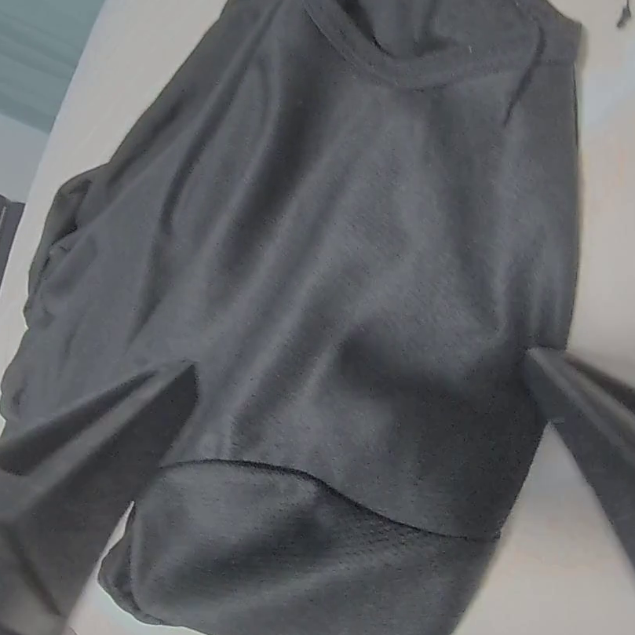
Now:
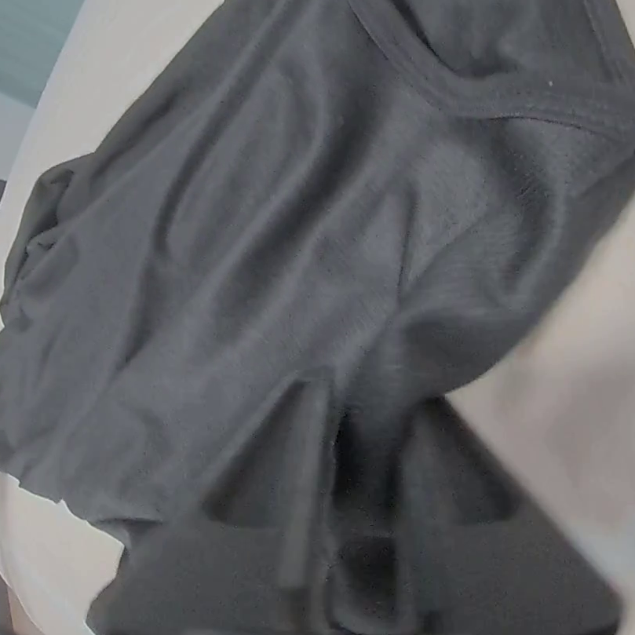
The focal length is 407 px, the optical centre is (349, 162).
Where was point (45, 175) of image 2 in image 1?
[65, 186]
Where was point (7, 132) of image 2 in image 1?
[24, 155]
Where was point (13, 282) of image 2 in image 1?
[37, 286]
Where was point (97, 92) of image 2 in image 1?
[110, 108]
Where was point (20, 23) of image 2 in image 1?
[31, 50]
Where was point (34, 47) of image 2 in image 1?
[47, 72]
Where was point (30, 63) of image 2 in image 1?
[43, 89]
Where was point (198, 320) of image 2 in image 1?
[199, 286]
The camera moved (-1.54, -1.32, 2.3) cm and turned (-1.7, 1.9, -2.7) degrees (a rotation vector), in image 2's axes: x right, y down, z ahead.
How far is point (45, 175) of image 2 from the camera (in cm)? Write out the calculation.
In image 1: (65, 186)
Lens distortion: too large to triangulate
Depth by eye ~ 32.0 cm
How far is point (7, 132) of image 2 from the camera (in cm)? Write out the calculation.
In image 1: (24, 155)
Lens distortion: too large to triangulate
Depth by eye ~ 188.1 cm
